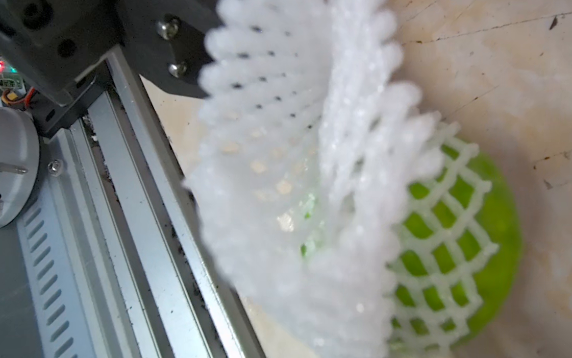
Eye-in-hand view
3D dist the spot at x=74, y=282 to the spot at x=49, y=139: 113 mm.
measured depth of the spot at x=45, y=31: 103 mm.
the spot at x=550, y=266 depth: 121 mm.
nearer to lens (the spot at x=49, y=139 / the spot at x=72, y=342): The spot at x=72, y=342.
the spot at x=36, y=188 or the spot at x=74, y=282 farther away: The spot at x=36, y=188.
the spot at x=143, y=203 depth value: 246 mm.
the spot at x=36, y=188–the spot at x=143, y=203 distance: 108 mm.
